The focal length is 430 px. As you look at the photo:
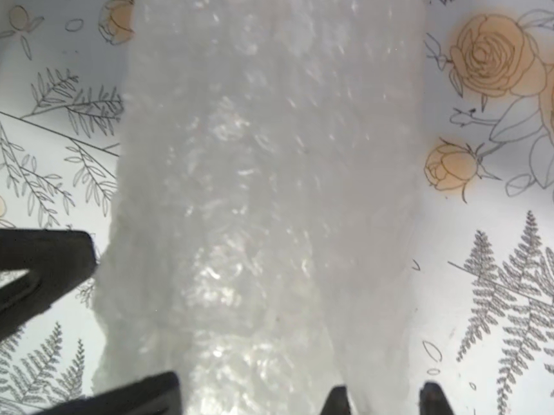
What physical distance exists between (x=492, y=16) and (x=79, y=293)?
205 mm

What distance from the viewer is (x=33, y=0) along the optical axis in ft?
0.659

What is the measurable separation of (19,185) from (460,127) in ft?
0.630

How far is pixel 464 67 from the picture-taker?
5.53 inches

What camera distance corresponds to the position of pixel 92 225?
0.213 m

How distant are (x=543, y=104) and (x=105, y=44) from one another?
0.568 ft

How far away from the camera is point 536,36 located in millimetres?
129

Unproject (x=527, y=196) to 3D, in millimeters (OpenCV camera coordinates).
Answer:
(91, -3, 141)

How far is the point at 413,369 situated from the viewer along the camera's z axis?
0.170 metres

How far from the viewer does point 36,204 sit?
8.71 inches

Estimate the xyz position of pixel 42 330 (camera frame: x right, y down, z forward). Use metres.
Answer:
(-0.102, 0.050, 0.235)

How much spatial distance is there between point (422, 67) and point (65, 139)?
0.154 metres

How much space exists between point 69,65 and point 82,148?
0.032 m

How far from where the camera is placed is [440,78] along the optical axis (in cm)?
14.4

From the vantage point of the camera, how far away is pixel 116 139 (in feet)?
0.656

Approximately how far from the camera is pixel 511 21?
131 mm

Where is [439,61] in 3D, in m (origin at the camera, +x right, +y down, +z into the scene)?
(0.058, -0.049, 0.143)
